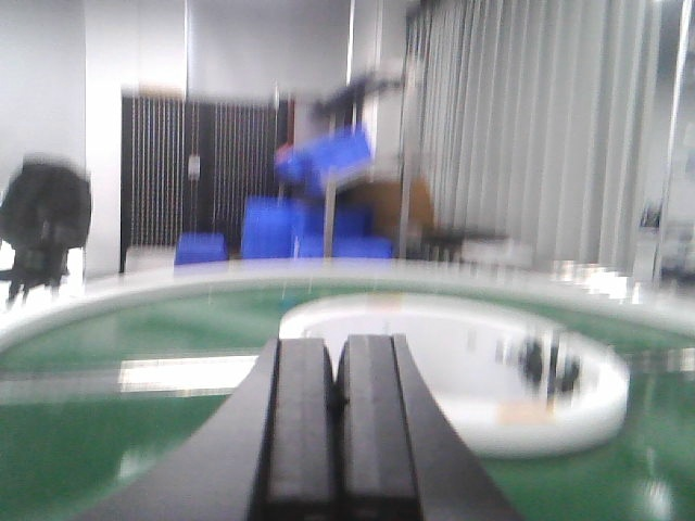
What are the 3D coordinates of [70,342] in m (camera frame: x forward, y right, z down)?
(0.965, -0.475, 0.187)

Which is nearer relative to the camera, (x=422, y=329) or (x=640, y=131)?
(x=422, y=329)

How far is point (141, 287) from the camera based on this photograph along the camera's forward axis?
137.5 cm

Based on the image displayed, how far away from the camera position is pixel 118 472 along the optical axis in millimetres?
552

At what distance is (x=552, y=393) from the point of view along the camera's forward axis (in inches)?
38.38

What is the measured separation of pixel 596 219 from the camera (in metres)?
2.702

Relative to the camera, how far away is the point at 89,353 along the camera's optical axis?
914 mm

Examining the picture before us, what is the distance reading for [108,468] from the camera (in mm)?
558

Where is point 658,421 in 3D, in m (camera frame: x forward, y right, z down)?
(0.732, 0.438, 0.249)

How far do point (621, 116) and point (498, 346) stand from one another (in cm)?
192.6

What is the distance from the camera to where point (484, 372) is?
110.7cm

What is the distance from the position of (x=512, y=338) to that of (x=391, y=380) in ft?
3.497

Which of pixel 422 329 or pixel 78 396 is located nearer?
pixel 78 396

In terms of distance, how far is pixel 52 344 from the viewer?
0.947 metres

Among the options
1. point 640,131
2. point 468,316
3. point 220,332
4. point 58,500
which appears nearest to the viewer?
point 58,500

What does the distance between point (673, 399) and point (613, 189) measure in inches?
78.48

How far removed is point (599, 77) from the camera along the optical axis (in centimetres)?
267.5

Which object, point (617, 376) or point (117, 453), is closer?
point (117, 453)

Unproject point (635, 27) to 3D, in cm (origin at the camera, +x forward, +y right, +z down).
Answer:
(246.5, 137.1, -96.3)

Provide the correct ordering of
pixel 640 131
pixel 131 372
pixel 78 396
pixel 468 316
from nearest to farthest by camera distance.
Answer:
1. pixel 78 396
2. pixel 131 372
3. pixel 468 316
4. pixel 640 131

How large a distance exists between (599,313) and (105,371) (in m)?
1.181

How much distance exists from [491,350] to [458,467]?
1092 mm

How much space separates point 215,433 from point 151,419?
0.655 metres
